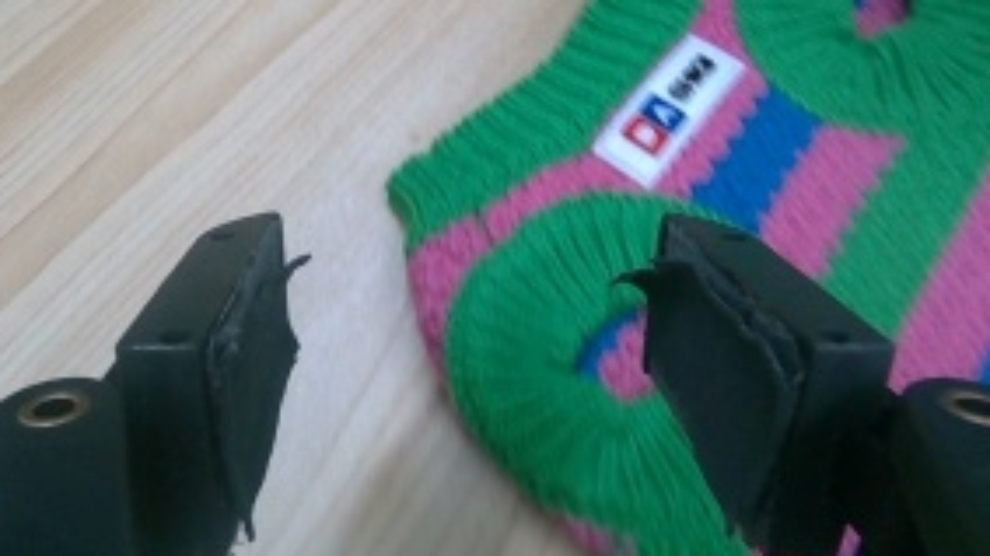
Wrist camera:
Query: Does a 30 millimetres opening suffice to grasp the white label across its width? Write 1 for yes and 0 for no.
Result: 1
